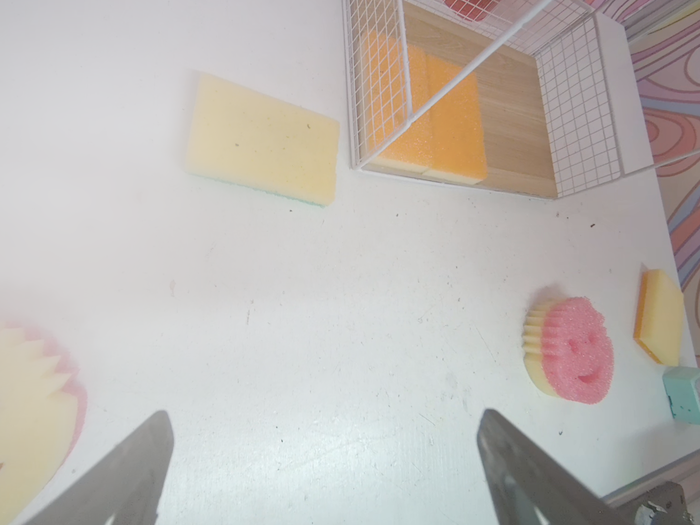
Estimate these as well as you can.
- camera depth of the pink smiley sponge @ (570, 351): 347mm.
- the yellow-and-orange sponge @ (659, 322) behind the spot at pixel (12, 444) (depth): 349mm.
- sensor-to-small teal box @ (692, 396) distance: 478mm.
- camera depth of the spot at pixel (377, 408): 274mm.
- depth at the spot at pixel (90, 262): 187mm.
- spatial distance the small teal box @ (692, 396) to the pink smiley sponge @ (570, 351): 291mm.
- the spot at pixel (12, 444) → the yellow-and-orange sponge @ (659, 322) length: 693mm.
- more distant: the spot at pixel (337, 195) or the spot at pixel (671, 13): The spot at pixel (671, 13).
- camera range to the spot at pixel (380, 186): 308mm.
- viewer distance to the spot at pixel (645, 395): 476mm.
